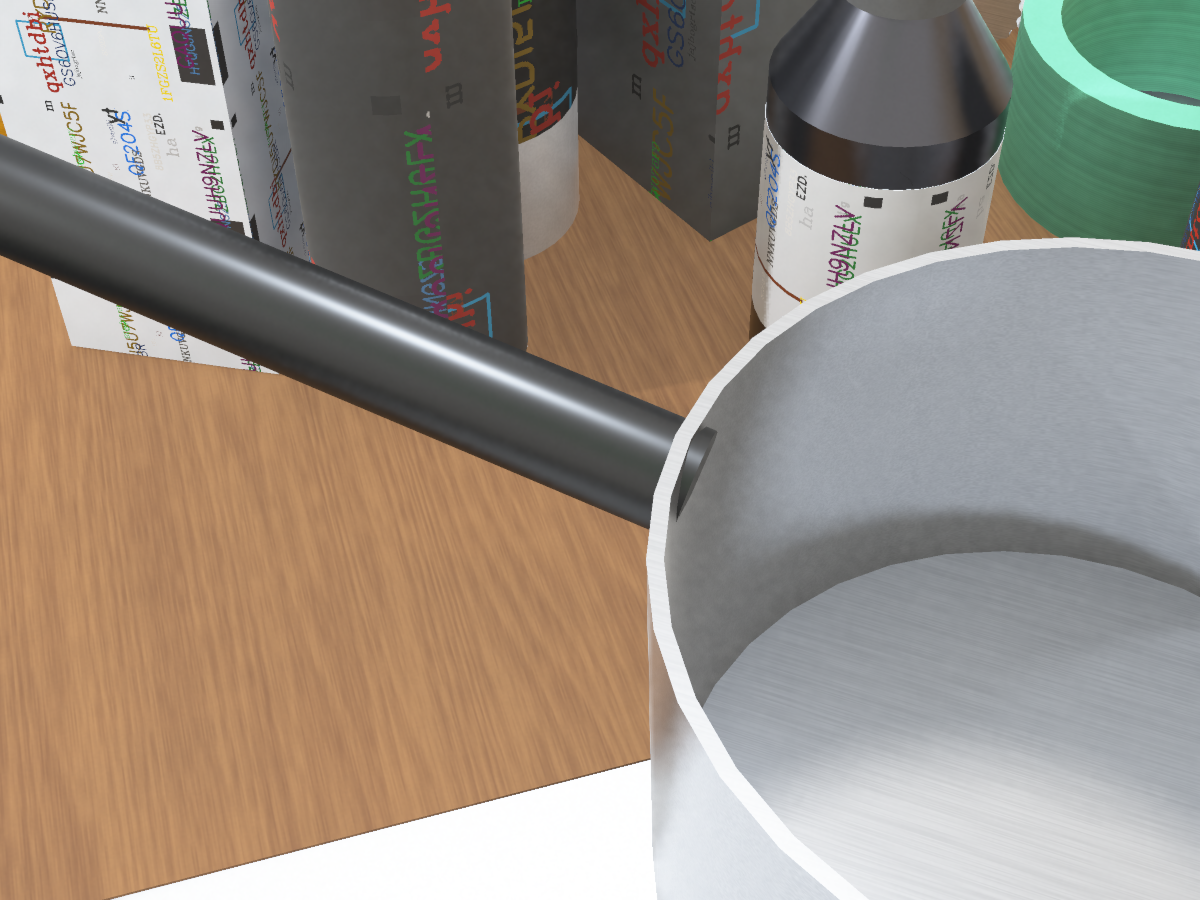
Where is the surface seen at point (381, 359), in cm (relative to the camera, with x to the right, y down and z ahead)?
(-4.0, -1.6, 32.2)

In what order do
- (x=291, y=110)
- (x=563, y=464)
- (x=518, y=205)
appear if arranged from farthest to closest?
1. (x=518, y=205)
2. (x=291, y=110)
3. (x=563, y=464)

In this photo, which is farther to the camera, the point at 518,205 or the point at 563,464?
the point at 518,205

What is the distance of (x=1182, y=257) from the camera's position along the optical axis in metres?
0.350

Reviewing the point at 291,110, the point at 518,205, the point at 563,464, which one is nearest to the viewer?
the point at 563,464

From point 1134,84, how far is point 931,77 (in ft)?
0.607

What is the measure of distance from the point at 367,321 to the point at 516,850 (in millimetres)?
119

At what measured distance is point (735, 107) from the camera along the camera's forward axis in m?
0.471

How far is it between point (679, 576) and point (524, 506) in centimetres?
10.6

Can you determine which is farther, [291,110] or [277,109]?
[277,109]

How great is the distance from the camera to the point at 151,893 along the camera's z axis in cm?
36.2

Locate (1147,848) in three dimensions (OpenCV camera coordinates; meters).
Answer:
(0.112, 0.082, 0.363)

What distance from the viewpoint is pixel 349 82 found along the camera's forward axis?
0.376 metres

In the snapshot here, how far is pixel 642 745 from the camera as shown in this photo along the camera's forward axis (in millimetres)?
385

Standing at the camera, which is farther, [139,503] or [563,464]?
[139,503]

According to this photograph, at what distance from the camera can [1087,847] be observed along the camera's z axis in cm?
36.3

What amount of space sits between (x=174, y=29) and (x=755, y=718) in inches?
7.76

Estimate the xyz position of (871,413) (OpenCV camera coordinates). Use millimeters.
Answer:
(57, -8, 373)

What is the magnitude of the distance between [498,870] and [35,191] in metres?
0.163

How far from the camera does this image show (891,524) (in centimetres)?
40.4

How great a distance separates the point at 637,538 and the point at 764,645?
45 millimetres

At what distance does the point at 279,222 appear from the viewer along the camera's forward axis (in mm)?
448

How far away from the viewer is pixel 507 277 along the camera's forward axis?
1.418 feet
